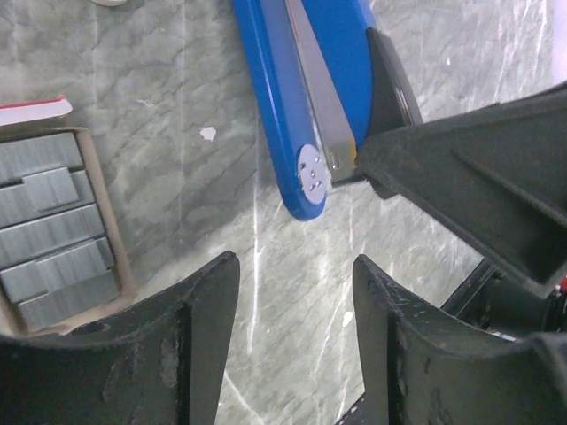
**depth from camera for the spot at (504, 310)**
Looks like 0.369 m.

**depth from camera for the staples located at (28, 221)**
Looks like 0.136 m.

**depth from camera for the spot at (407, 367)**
Looks like 0.067 m.

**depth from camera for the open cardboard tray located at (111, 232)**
Looks like 0.154 m.

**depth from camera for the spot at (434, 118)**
Looks like 0.298 m.

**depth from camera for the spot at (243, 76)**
Looks like 0.187 m.

